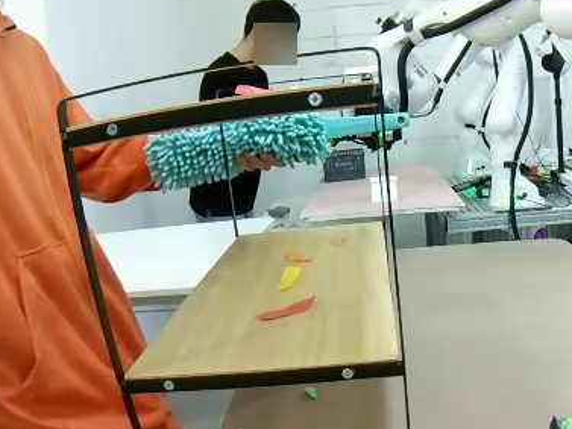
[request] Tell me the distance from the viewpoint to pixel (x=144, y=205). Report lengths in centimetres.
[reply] 270.7 cm
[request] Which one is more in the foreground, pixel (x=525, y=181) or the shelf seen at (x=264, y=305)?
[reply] the shelf seen at (x=264, y=305)
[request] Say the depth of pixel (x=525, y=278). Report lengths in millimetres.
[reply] 885 mm
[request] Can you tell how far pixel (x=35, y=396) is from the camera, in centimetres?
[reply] 47.8 cm
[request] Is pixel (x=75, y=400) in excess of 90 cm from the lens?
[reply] nope
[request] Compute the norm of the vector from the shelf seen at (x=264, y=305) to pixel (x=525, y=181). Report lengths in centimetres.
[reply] 190.4 cm
